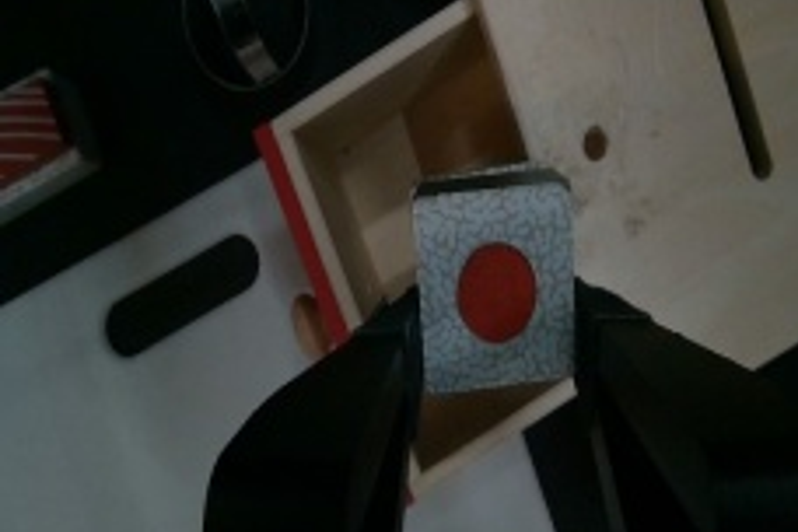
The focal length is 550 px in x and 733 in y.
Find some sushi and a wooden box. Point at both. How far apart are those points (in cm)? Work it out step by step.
Sushi: at (491, 288), depth ≈ 13.0 cm
Wooden box: at (666, 5), depth ≈ 18.9 cm
Gap in the image plane ≈ 9.6 cm
Depth gap = 18.9 - 13.0 = 5.9 cm
Total distance = √(gap in the image plane² + depth gap²) = √(9.6² + 5.9²) = 11.3 cm
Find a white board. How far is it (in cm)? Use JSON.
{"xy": [141, 477], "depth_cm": 28.2}
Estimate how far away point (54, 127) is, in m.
0.253
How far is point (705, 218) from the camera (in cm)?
19.1
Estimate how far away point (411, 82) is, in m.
0.234
